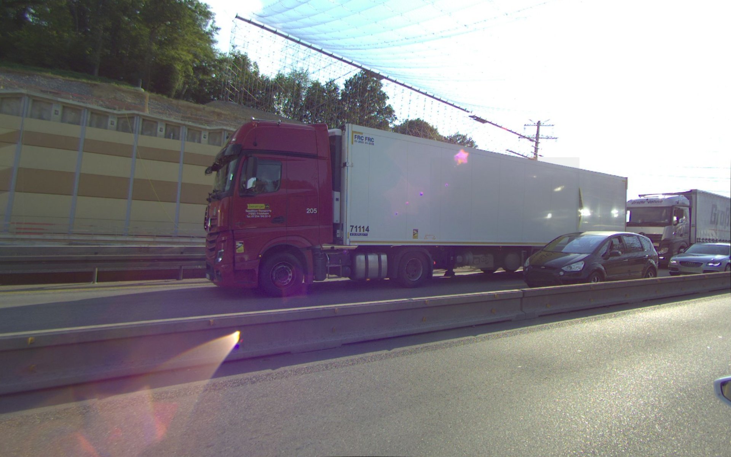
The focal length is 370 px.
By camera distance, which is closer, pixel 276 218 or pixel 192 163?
pixel 276 218

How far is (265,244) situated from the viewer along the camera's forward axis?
8212mm

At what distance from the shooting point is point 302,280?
10.5 m

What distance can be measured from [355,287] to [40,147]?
46.1 metres

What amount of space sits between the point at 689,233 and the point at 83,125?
179ft

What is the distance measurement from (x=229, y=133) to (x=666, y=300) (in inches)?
425

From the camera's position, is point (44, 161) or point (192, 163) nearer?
point (44, 161)

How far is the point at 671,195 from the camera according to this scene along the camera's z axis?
1926cm

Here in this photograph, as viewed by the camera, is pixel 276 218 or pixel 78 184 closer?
pixel 276 218

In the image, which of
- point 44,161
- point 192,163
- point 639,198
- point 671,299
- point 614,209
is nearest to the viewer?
point 671,299

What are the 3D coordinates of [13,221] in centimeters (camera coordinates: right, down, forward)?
(-3536, -91, 3738)

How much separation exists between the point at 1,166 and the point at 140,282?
138ft

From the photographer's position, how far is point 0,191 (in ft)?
122

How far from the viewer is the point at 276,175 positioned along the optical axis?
8530 mm

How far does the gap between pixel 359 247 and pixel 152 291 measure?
492cm

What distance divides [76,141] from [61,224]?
8.92m

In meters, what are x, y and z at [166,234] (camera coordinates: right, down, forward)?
(-22.10, 0.32, 41.00)

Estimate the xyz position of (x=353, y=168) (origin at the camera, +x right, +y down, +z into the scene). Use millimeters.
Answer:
(-355, -1477, 9237)

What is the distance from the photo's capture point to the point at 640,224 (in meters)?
19.7

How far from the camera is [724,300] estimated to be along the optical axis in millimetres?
8905

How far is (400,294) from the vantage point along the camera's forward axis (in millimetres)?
8652

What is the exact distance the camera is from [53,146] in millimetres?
39853

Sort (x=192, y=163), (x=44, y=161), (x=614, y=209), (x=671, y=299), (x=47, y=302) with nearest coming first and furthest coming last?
(x=47, y=302)
(x=671, y=299)
(x=614, y=209)
(x=44, y=161)
(x=192, y=163)
